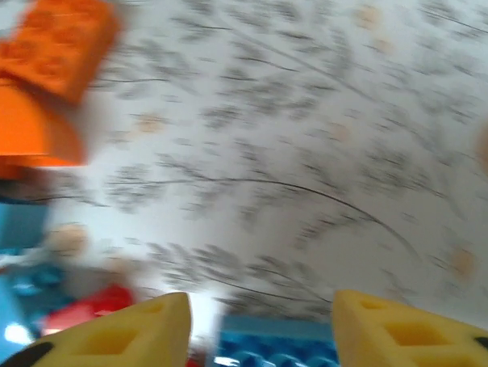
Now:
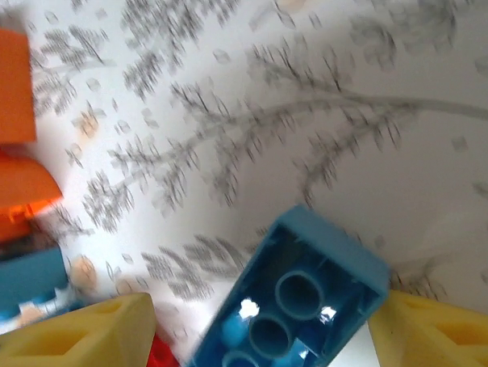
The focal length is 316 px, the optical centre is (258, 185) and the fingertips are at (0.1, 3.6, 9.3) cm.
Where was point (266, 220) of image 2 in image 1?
[271, 251]
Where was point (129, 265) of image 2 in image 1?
[130, 246]
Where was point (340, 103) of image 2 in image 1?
[341, 203]
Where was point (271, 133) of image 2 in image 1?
[295, 200]
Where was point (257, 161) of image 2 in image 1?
[280, 211]
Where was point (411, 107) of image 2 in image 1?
[374, 221]
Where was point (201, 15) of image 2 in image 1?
[281, 108]
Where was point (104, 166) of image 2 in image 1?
[147, 162]
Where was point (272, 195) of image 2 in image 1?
[281, 236]
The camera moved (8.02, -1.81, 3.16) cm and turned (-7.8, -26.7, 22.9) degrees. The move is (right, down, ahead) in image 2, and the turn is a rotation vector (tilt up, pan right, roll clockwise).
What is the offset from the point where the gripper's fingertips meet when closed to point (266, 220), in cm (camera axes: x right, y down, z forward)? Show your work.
In image 1: (271, 251)
Lens distortion: small
Corrected for the turn = (271, 251) rotated by (7.8, 26.7, -22.9) degrees = (449, 170)
Disparity in x = 449 - 266 = 183 px
Pixels from centre = 449 - 258 = 191 px
Depth = (focal length · move right - pixels from centre · move ahead) / disparity = (316 · 8.02 - 191 · 3.16) / 183 = (2534.32 - 603.56) / 183 = 1930.76 / 183 = 10.6 cm
Right of the camera = (x - centre x) · depth / focal length = (266 - 258) · 10.6 / 316 = 0.3 cm
Down from the camera = (y - centre y) · depth / focal length = (220 - 185) · 10.6 / 316 = 1.2 cm
From the fingertips = (right, down, depth) - fingertips = (0.3, 1.2, 10.6) - (0.1, 3.6, 9.3) = (0.2, -2.4, 1.3) cm
Between the fingers? no
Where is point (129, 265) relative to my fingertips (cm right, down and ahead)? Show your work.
In image 1: (130, 246)
Lens distortion: small
Corrected for the turn = (130, 246) rotated by (7.8, 26.7, -22.9) degrees = (304, 214)
Disparity in x = 304 - 129 = 175 px
Pixels from centre = 304 - 258 = 46 px
Depth = (focal length · move right - pixels from centre · move ahead) / disparity = (316 · 8.02 - 46 · 3.16) / 175 = (2534.32 - 145.36) / 175 = 2388.96 / 175 = 13.7 cm
Right of the camera = (x - centre x) · depth / focal length = (129 - 258) · 13.7 / 316 = -5.6 cm
Down from the camera = (y - centre y) · depth / focal length = (265 - 185) · 13.7 / 316 = 3.5 cm
From the fingertips = (right, down, depth) - fingertips = (-5.6, 3.5, 13.7) - (0.1, 3.6, 9.3) = (-5.7, -0.1, 4.4) cm
Between the fingers? no
